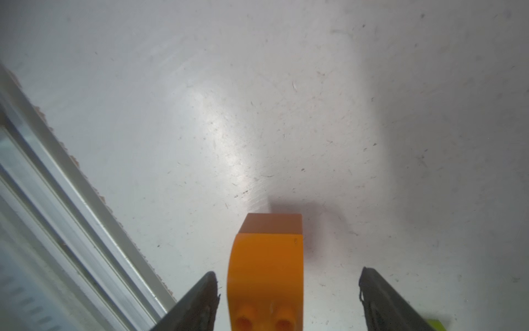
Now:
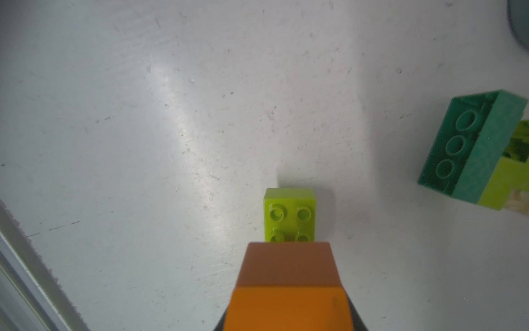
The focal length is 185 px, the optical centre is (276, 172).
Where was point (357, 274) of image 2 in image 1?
[528, 319]
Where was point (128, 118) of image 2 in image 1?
[266, 189]
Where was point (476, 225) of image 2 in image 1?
out of view
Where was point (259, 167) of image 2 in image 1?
[410, 219]
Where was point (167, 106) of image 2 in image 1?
[305, 171]
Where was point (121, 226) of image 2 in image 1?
hidden
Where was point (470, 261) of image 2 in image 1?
out of view
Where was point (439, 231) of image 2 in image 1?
out of view
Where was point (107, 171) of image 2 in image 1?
hidden
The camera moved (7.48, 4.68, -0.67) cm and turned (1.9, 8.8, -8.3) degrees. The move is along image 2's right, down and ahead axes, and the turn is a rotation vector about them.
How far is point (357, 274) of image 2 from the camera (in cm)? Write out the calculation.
Same point in image 1: (528, 319)
Lens distortion: small, but non-square pixels can throw off triangulation
Depth by eye ≈ 16.3 cm
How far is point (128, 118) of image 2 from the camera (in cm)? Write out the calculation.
Same point in image 1: (266, 189)
Lens distortion: small
Corrected for the turn = (266, 189) rotated by (-1.9, -8.8, 8.3) degrees = (234, 192)
Shift in x = 234 - 128 = 106 px
Pixels from centre = 234 - 276 = -42 px
Depth = (focal length * move right - pixels from centre * move ahead) / shift = (185 * 7.48 - (-42) * (-0.67)) / 106 = (1383.8 - 28.14) / 106 = 1355.66 / 106 = 12.8 cm
